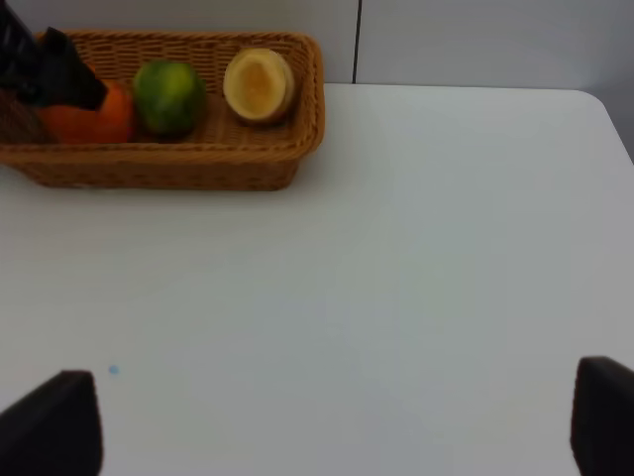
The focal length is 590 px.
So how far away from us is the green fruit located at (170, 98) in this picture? Somewhere near 53.8 centimetres.
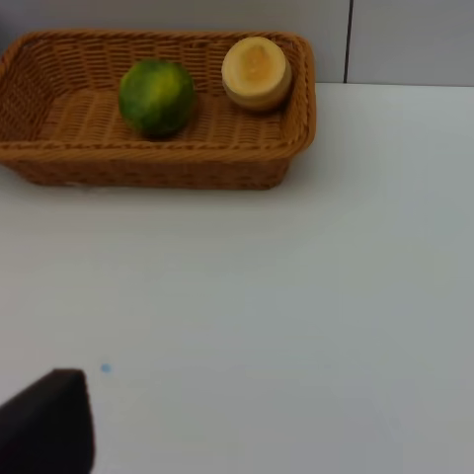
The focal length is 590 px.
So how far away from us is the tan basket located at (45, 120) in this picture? Somewhere near 59.2 centimetres.
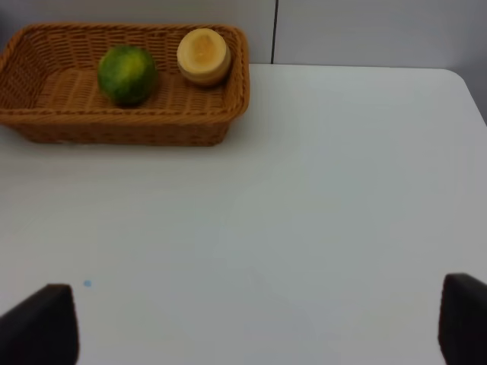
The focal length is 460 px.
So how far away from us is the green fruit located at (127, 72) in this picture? Somewhere near 53.6 centimetres.
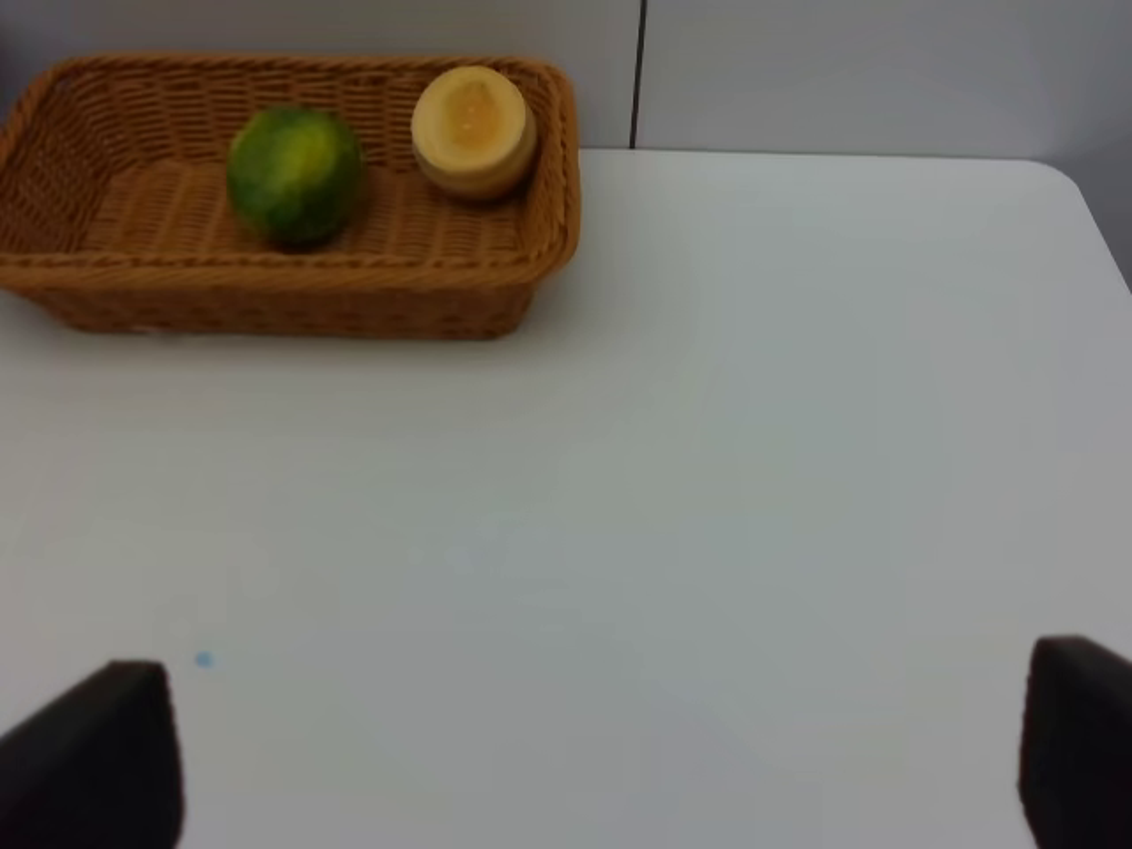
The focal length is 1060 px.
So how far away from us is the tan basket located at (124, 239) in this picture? Somewhere near 57.9 centimetres.
